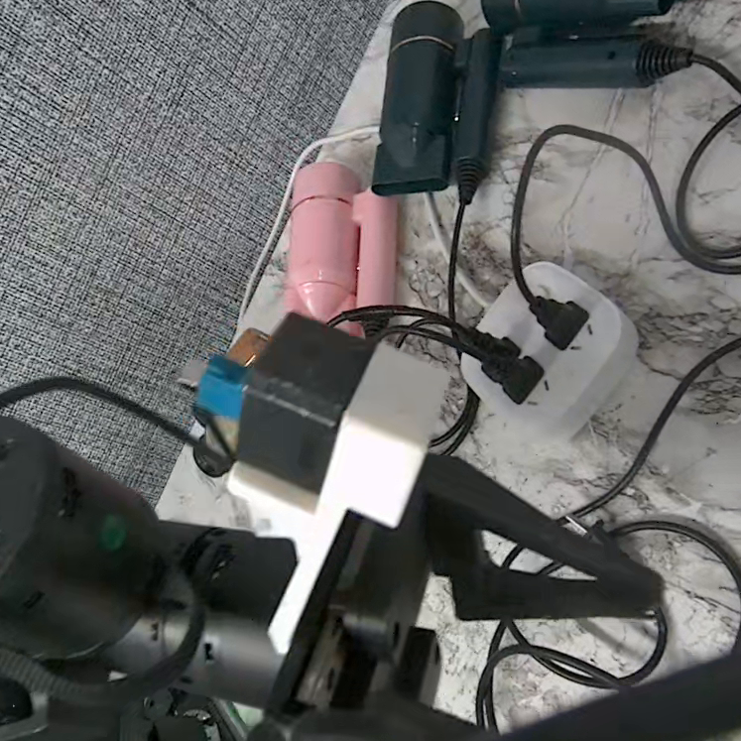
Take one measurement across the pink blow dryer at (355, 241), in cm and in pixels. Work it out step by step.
Physical size ≈ 9.9 cm
Endpoints: (288, 240), (395, 243)
Size in the image = sqrt((395 - 288)^2 + (243 - 240)^2) = 107 px
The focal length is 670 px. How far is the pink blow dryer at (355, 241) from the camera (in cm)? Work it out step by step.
Distance = focal length * physical size / size in the image = 670 * 9.9 / 107 = 62.0 cm
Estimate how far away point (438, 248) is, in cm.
58.6
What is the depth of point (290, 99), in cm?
81.8
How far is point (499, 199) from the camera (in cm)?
55.3
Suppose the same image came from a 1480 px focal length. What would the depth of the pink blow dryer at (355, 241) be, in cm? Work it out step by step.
Distance = focal length * physical size / size in the image = 1480 * 9.9 / 107 = 136.9 cm
